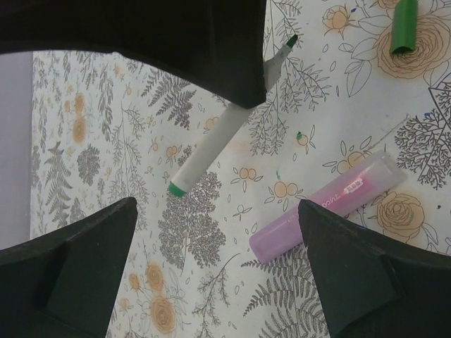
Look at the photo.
Query: If this image had been mistakenly mirrored left-to-right, on which side of the green cap at pixel (403, 32) would the small lilac cap at pixel (280, 235) appear, left or right?
Result: Right
Query: Which way should the gripper move sideways to back away from the green cap at pixel (403, 32), right or left, from the camera's view?
Result: Left
Query: Rotating the picture 90 degrees counterclockwise, which would sit farther right, the small lilac cap at pixel (280, 235) or the green cap at pixel (403, 32)?
Result: The small lilac cap
